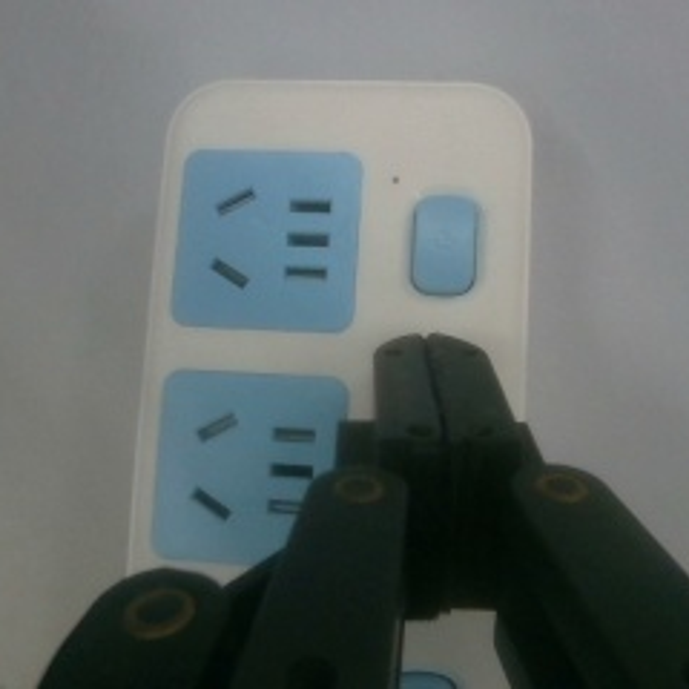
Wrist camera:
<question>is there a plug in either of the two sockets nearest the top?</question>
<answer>no, both of those sockets are empty.</answer>
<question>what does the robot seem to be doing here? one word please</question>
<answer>pressing</answer>
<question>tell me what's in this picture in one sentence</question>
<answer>a dark gripper with its jaws closed is over a white power strip with light blue socket panels and a blue button, on a plain grey surface.</answer>
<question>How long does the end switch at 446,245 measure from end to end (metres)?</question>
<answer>~0.02 m</answer>
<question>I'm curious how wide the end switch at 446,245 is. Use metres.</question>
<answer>~0.01 m</answer>
